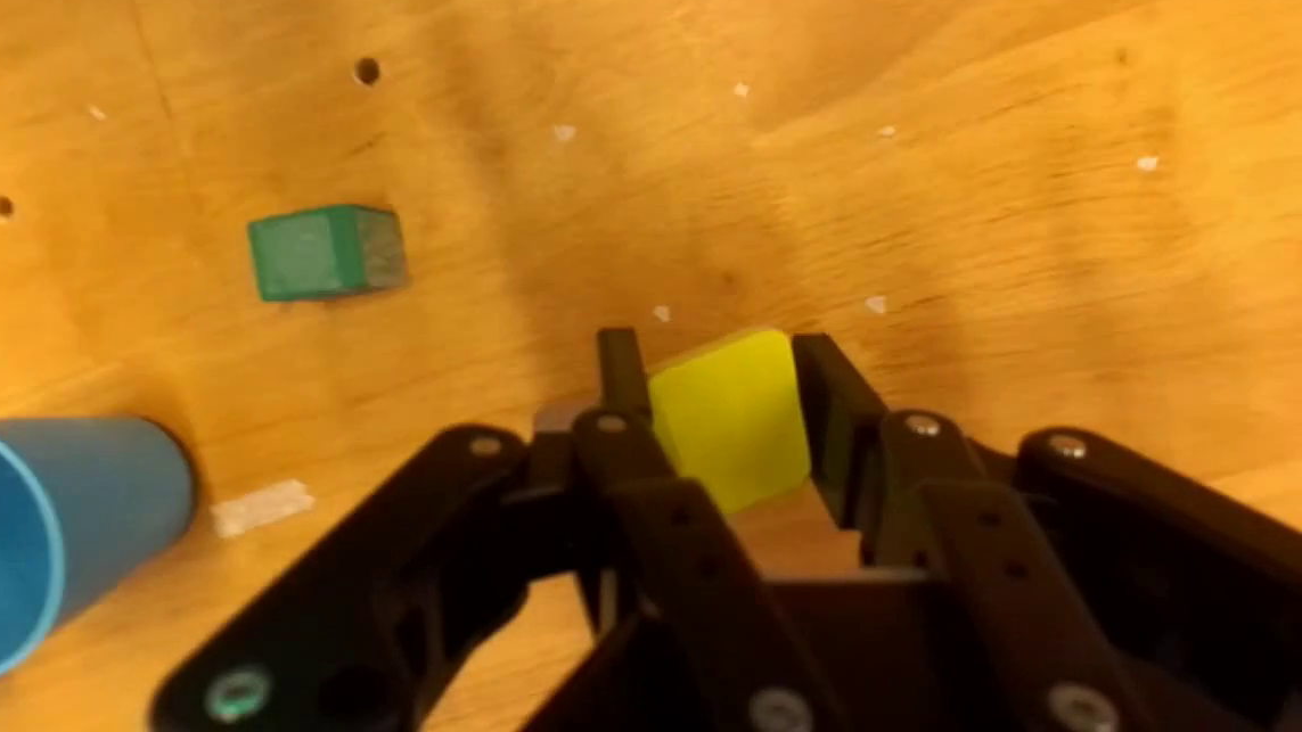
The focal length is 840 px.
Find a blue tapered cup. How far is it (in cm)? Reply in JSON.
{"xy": [113, 506], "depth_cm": 27.0}
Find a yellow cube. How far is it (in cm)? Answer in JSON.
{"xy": [738, 426], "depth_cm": 16.1}
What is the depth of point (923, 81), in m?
0.278
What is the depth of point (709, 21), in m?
0.287
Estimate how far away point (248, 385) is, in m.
0.320
